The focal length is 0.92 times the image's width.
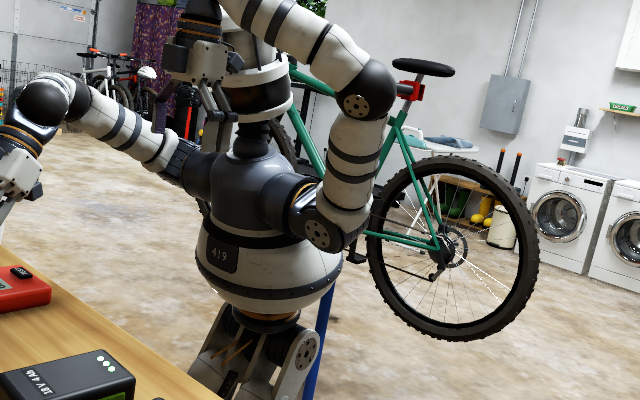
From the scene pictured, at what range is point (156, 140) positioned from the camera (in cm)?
123.0

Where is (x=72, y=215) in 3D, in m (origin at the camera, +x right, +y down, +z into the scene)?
(-1.759, 0.110, 4.194)

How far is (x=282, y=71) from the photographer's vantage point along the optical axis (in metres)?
1.074

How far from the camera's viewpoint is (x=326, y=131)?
7427 mm

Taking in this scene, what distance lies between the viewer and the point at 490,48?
6.054 m

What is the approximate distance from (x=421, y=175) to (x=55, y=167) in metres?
4.401

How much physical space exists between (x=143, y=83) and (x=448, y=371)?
20.852ft

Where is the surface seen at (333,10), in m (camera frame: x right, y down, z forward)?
(0.166, -2.329, 7.254)

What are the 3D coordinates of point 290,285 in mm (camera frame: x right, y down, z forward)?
(-58, 167, 1154)

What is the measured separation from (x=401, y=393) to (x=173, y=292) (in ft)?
4.433

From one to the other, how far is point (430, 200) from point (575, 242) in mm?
3391

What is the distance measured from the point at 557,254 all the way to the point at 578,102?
1498 mm

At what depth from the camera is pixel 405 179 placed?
2186 mm

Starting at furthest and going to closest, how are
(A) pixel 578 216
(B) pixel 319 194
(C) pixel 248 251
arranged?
(A) pixel 578 216 → (C) pixel 248 251 → (B) pixel 319 194

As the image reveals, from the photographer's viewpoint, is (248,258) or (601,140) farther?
(601,140)

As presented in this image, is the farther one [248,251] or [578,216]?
[578,216]

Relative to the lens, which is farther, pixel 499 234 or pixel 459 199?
pixel 459 199

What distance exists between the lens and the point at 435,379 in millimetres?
2758

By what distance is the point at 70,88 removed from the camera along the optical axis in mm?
1039

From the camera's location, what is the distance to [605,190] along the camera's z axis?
489.8cm

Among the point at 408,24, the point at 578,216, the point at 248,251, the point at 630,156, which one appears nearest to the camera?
the point at 248,251

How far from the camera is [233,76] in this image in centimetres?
104.3

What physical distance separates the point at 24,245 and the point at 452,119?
4430 mm
